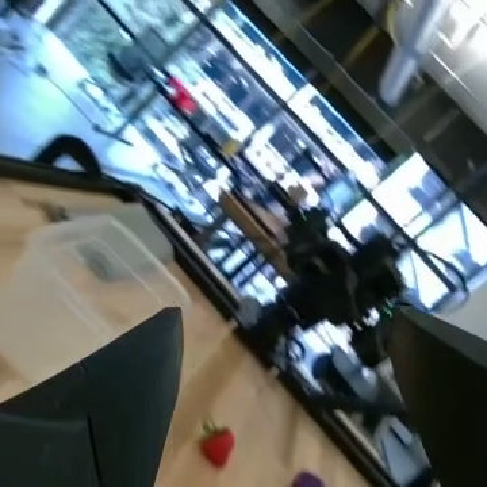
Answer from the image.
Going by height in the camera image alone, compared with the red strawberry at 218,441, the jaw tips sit higher.
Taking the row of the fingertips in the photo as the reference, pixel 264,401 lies below it.
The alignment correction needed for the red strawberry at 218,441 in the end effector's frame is 35 mm left and 272 mm down.
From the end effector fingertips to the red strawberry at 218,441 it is 367 mm.
